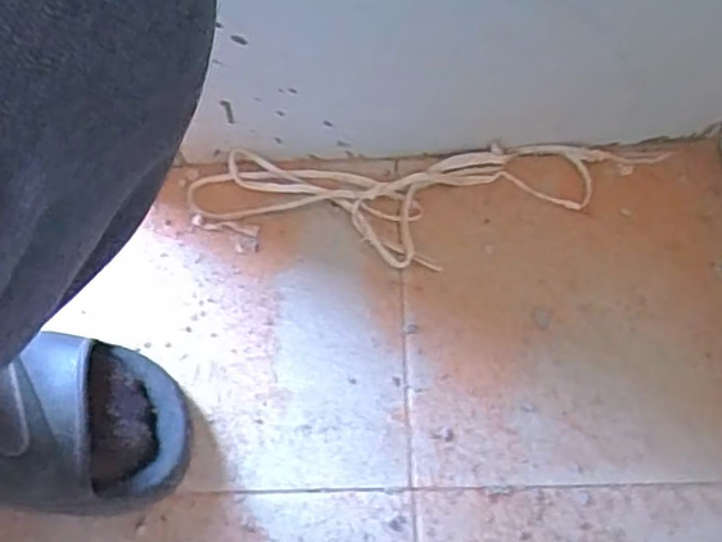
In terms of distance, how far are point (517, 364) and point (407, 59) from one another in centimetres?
22.0

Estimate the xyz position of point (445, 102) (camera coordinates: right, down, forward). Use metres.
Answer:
(0.061, -0.122, 0.535)

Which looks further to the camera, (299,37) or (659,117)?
(659,117)

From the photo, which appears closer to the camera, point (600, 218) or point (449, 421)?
point (449, 421)

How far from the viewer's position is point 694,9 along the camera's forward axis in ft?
1.567

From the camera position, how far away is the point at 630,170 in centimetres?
59.2

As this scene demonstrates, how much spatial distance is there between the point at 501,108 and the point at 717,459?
0.284 m

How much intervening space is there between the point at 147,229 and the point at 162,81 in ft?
1.346

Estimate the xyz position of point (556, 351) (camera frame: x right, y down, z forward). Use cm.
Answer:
(13.8, 5.7, 52.3)

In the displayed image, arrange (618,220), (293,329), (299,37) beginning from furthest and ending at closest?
(618,220), (293,329), (299,37)

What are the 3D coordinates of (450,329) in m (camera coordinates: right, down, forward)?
(0.063, 0.041, 0.525)

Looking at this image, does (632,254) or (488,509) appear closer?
(488,509)

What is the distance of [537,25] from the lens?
468 mm

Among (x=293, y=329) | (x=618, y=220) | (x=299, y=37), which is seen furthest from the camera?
(x=618, y=220)

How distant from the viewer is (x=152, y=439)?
0.457 meters

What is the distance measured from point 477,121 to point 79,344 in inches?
12.68

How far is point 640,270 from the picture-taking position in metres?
0.556

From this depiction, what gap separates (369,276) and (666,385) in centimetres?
22.2

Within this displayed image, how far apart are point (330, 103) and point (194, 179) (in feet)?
0.419

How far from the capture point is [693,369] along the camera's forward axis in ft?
1.728

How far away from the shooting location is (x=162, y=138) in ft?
0.616

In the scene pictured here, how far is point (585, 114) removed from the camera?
560 mm

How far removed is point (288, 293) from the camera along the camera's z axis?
20.90 inches
